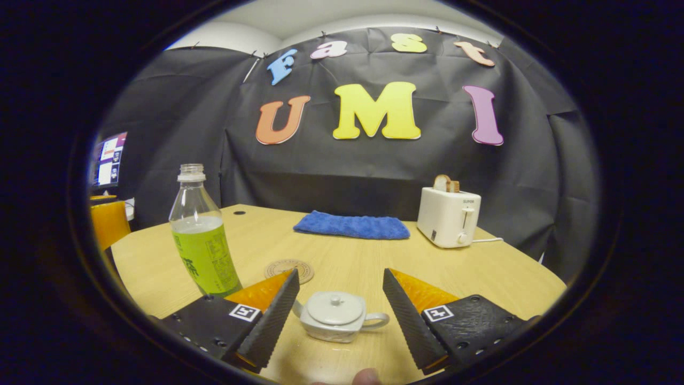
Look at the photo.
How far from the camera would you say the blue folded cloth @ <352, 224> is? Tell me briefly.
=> Estimated at 0.540 metres.
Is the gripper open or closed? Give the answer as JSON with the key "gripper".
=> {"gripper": "open"}
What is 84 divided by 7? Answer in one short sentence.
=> 84 divided by 7 is 12.
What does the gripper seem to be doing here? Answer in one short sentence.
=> It seems to be about to pick up, or to have just put down, a small white teapot.
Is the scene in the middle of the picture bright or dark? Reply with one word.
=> Bright
